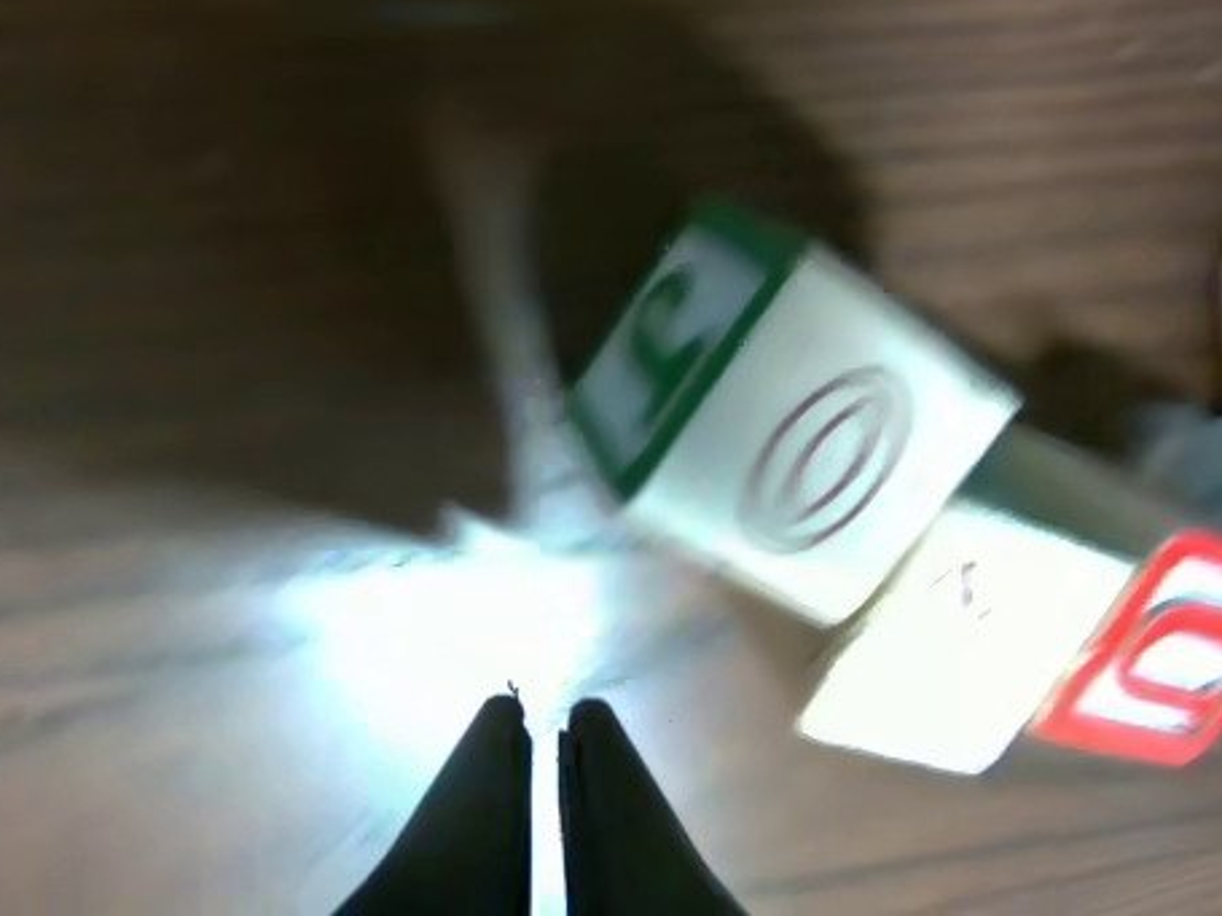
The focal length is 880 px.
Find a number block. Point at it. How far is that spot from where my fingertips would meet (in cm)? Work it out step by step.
Where the fingertips would meet: at (538, 743), depth ≈ 9.5 cm
Number block: at (788, 420), depth ≈ 8.4 cm
Forward = object depth − fingertip depth = 8.4 − 9.5 = -1.1 cm
Right of the fingertips ≈ 2.4 cm
Down from the fingertips ≈ -3.5 cm
Distance = √(forward² + right² + down²) = √((-1.1)² + 2.4² + (-3.5)²) = 4.4 cm
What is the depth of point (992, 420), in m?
0.09
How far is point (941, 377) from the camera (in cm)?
8.4
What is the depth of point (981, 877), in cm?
16.8
